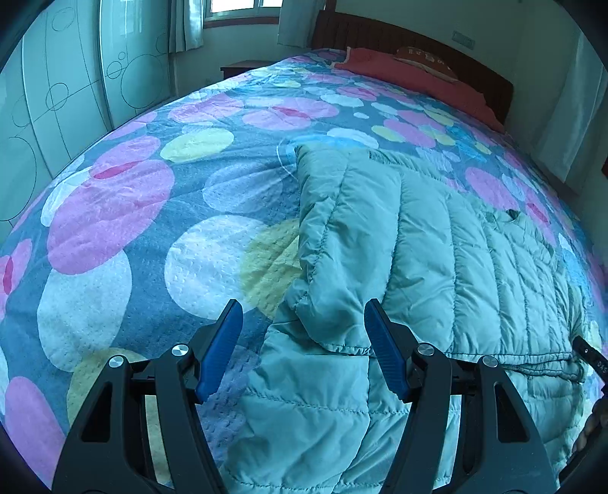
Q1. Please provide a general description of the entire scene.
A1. The scene shows a bedroom with a large bed covered in a blue spread decorated with colorful ovals. A light teal quilted garment lies partly folded on the bed, with gripper jaws in the foreground. A dark headboard, a window and pale curtains appear in the background.

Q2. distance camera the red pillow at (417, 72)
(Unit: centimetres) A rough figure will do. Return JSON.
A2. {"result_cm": 85}

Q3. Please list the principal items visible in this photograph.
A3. The photograph shows a bed with a patterned bedspread, a quilted garment, red bedding near the headboard, curtains, a window, cabinet doors and black and blue gripper jaws.

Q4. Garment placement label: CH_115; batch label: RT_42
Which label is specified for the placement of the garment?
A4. CH_115

